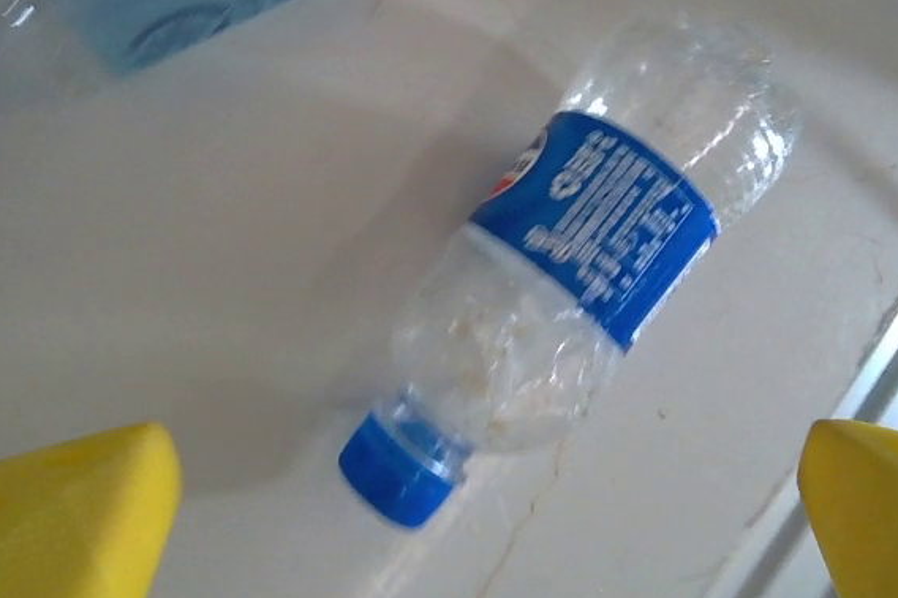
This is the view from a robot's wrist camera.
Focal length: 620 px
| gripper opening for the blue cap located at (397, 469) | 16 mm |
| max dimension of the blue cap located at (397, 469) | 28 mm |
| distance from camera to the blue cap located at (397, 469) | 152 mm |
